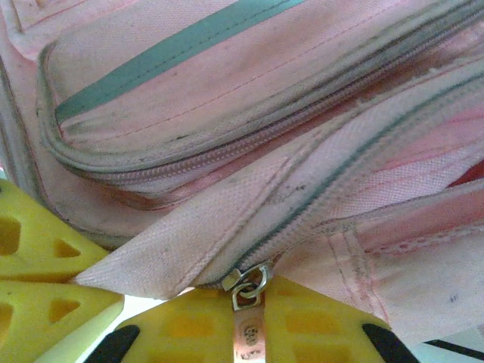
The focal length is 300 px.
In the end effector's own frame, reaching the bag located at (350, 203) takes a move of 29 mm right, 29 mm up and 6 mm forward.
